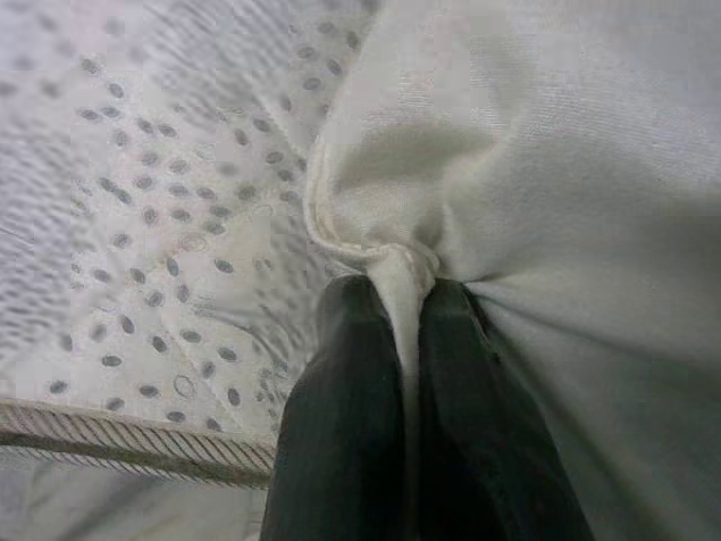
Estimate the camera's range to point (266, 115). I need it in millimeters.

~222 mm

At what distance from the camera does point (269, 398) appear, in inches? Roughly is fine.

~8 in

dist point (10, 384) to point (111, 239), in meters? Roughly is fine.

~0.08 m

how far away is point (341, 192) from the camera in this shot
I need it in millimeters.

~90 mm

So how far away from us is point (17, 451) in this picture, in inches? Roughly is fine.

~8 in

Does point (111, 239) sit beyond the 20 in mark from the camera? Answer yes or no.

no

